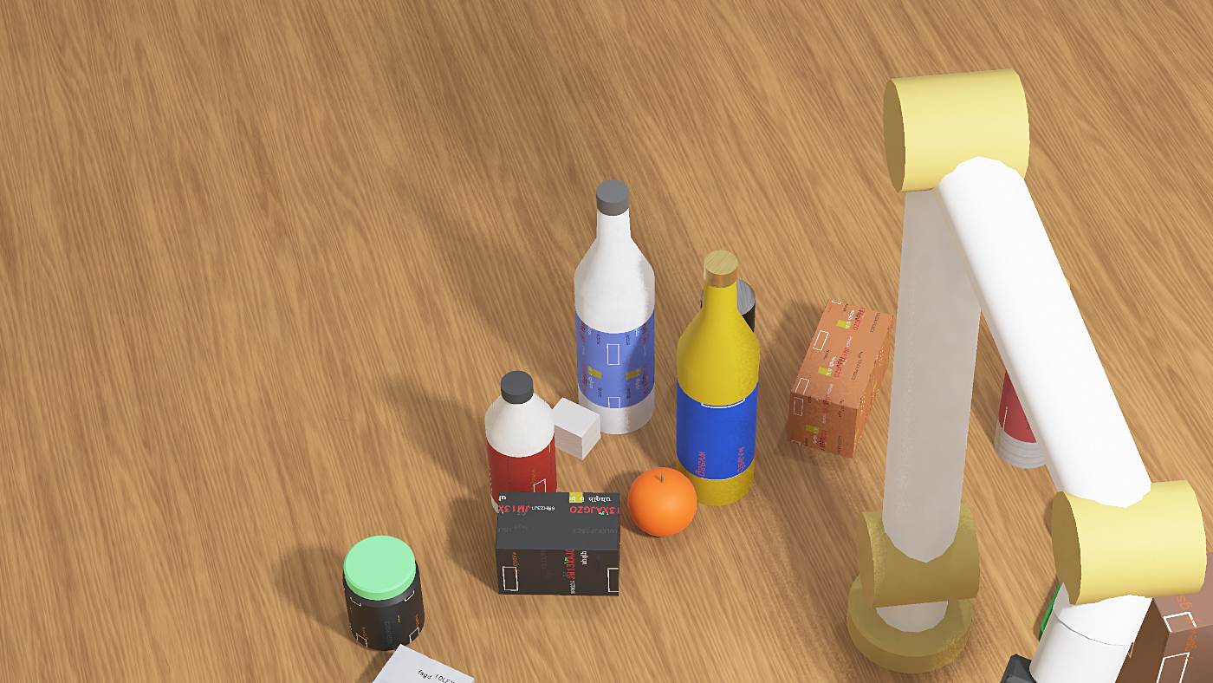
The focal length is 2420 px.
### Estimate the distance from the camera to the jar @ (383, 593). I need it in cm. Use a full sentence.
The jar @ (383, 593) lies at roughly 216 centimeters from the camera.

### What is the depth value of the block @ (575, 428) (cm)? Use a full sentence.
The block @ (575, 428) sits 236 centimeters from the camera.

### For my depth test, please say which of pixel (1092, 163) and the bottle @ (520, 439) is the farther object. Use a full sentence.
Of pixel (1092, 163) and the bottle @ (520, 439), the more remote from the camera is pixel (1092, 163).

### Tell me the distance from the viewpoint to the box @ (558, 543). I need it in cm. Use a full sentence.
The z-distance from the camera to the box @ (558, 543) is 222 centimeters.

